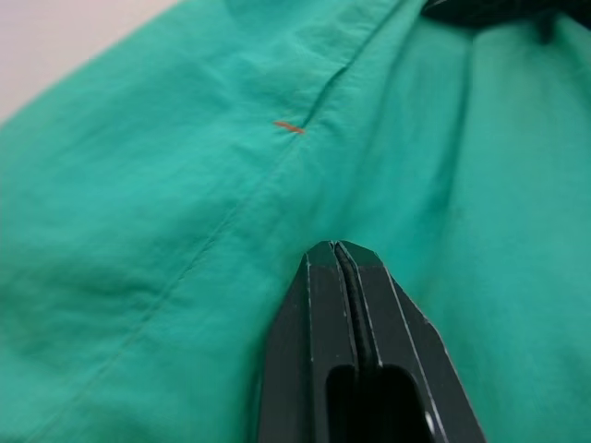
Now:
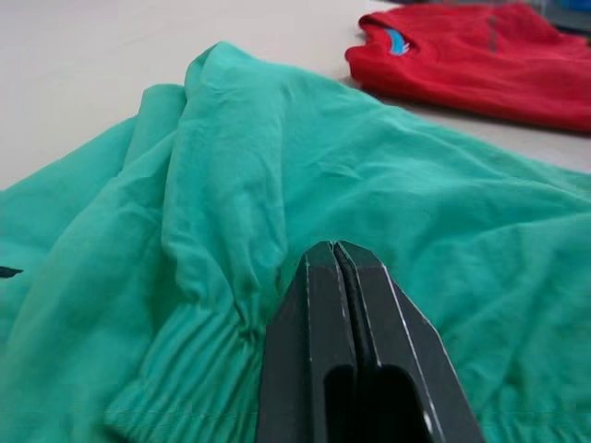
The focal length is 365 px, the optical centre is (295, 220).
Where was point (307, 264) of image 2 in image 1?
on the gripper
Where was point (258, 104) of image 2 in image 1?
out of view
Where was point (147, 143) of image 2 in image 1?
out of view
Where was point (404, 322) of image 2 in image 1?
on the gripper
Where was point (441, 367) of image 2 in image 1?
on the gripper
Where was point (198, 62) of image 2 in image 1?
out of view
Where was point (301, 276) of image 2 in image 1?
on the gripper
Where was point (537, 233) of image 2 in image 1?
out of view
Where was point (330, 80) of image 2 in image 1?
out of view
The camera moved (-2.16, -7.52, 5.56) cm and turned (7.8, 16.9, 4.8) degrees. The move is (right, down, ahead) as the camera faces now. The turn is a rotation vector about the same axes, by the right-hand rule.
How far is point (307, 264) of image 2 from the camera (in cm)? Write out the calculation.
In image 1: it moves with the camera, so can't triangulate
Depth ≈ 7.3 cm
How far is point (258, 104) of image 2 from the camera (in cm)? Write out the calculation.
In image 1: out of view, so can't triangulate
Depth ≈ 13.4 cm
